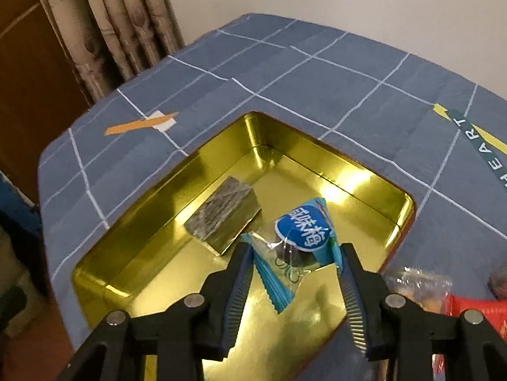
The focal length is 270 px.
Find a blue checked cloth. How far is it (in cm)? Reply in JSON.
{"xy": [358, 93], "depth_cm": 32.9}
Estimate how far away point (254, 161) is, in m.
0.271
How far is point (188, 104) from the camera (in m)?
0.354
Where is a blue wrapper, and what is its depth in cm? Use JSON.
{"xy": [299, 241], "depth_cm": 10.8}
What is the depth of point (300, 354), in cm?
16.3
